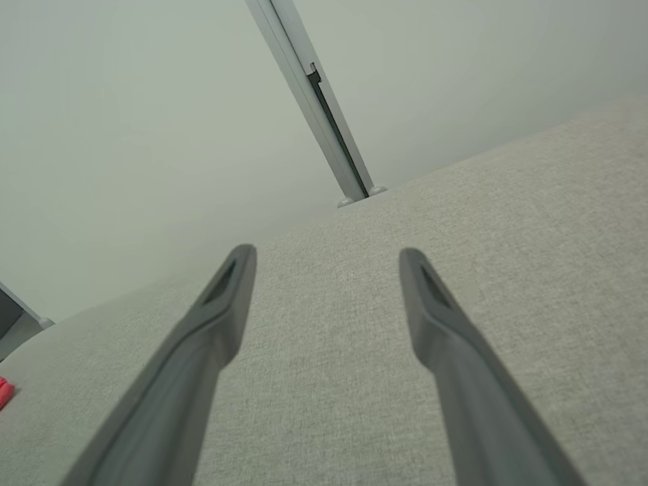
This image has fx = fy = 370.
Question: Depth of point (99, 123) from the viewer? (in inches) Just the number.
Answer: 27.8

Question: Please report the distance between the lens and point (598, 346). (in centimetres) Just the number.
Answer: 17.2

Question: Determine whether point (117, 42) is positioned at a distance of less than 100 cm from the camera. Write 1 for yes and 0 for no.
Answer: 1

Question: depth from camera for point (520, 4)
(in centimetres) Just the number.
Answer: 52.4

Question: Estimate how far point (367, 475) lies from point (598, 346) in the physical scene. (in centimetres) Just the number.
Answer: 12.9

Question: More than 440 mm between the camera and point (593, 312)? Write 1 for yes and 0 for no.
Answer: 0

